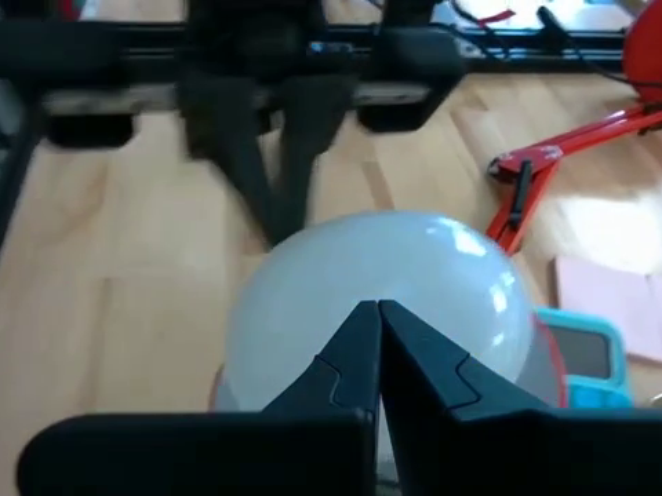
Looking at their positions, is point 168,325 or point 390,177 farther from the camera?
point 390,177

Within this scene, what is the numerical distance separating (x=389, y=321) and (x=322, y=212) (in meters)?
0.284

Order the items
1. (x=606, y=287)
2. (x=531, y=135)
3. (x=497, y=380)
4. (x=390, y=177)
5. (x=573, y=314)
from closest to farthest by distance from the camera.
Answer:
(x=497, y=380) → (x=573, y=314) → (x=606, y=287) → (x=390, y=177) → (x=531, y=135)

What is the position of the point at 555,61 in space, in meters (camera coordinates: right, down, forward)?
(0.274, -0.228, 0.535)

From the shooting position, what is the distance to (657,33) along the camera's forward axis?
1.525 feet

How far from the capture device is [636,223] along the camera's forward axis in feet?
1.290

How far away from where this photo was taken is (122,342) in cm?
29.1

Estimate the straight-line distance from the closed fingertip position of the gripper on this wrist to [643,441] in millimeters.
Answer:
75

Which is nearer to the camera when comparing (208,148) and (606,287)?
(208,148)

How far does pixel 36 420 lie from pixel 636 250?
0.455 m

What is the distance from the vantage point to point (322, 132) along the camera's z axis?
19.2 centimetres

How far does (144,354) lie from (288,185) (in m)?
0.169

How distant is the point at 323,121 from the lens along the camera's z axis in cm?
19.1

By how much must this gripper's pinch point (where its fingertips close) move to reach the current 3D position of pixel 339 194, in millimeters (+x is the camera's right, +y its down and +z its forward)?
(-7, -64, 277)

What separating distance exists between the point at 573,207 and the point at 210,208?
12.53 inches

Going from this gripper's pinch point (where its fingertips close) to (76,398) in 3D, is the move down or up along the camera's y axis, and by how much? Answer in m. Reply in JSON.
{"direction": "down", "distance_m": 0.070}

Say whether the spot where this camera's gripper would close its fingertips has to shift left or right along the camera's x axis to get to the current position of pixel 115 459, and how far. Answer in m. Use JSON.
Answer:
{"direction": "left", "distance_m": 0.032}

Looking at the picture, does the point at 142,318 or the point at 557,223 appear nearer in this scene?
the point at 142,318

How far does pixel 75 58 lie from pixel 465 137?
0.367 meters

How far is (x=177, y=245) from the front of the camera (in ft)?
1.114

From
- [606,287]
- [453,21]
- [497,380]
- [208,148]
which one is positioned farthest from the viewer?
[453,21]

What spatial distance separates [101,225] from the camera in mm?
346

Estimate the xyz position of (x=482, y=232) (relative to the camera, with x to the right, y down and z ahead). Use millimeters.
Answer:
(127, -13, 373)

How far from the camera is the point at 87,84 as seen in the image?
0.577 feet

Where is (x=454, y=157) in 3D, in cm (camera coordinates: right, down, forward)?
(11.9, -8.7, 42.8)

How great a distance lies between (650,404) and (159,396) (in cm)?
31.6

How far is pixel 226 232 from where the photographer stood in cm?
35.1
